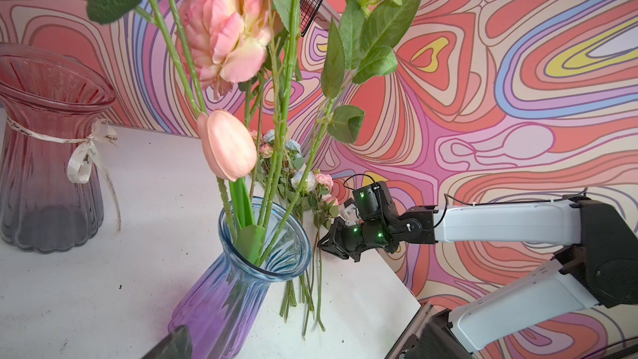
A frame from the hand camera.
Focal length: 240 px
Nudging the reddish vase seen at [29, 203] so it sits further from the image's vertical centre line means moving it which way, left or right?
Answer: left
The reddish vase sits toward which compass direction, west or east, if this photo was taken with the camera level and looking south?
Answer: east
